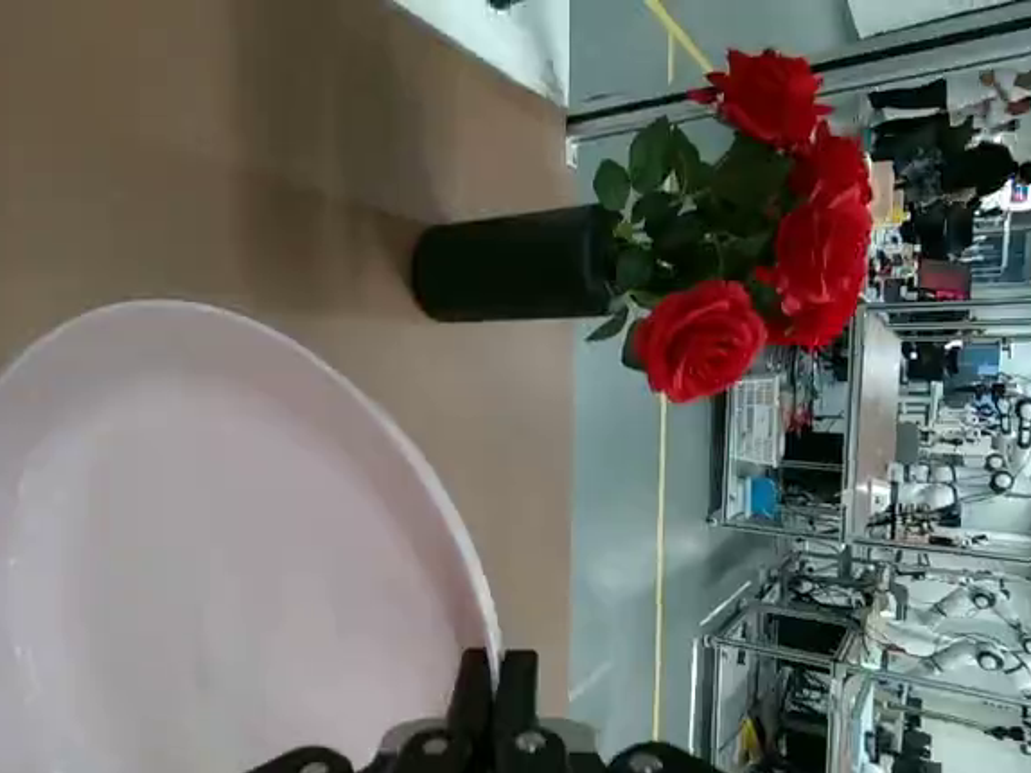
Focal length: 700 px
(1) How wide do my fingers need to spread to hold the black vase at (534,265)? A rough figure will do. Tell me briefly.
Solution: Somewhere near 89 millimeters.
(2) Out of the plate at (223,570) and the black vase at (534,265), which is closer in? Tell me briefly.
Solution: Closer: the plate
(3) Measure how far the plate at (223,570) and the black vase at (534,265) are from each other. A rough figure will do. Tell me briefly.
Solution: Looks like 443 millimeters.
